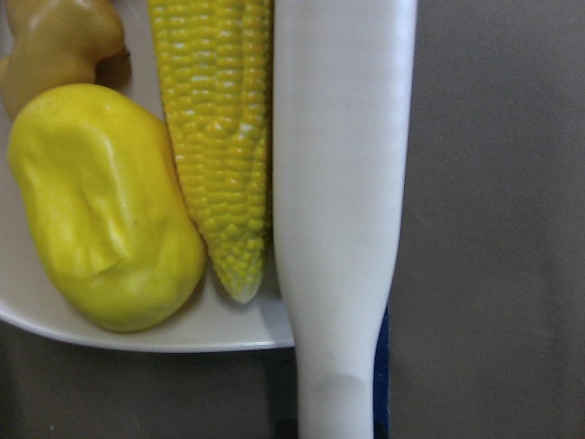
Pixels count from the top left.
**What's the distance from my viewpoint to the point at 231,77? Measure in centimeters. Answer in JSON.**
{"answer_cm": 14.0}

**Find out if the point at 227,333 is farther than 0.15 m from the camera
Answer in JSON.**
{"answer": true}

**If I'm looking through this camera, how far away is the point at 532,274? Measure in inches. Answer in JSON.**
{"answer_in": 7.4}

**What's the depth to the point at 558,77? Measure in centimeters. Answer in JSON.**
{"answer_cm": 17.6}

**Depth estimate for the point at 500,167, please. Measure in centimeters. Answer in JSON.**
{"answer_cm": 18.4}

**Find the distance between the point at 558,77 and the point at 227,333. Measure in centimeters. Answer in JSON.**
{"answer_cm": 17.8}

